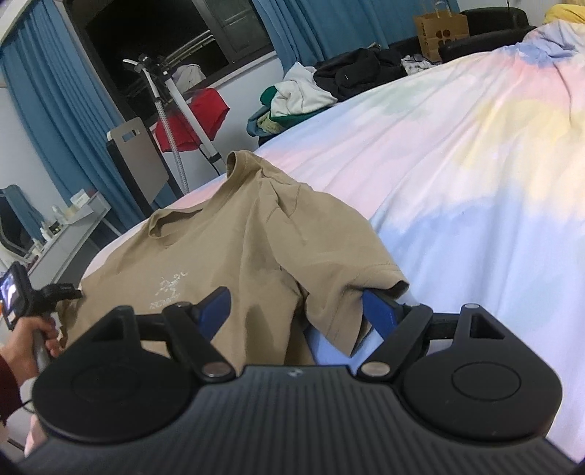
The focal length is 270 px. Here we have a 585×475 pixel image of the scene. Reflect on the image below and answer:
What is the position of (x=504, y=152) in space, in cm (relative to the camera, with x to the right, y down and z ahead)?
(24.1, -8.7, 23.8)

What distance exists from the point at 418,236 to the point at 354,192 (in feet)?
0.356

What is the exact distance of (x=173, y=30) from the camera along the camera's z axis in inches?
54.26

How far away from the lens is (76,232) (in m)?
1.201

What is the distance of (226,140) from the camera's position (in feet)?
5.212

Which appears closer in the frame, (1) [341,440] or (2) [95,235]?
(1) [341,440]

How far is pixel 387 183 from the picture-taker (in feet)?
0.968

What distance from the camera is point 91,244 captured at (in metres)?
1.625

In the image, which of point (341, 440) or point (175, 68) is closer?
point (341, 440)

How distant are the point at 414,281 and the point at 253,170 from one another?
27.3 cm

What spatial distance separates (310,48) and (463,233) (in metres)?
1.515

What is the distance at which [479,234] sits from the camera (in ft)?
0.622

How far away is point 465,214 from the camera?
211 mm

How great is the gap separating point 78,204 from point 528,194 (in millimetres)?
2066

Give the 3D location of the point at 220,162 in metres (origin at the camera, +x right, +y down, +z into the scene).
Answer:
(-0.315, -0.270, 1.086)

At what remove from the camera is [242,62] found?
4.603 feet

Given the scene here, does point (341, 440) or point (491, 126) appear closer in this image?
point (341, 440)
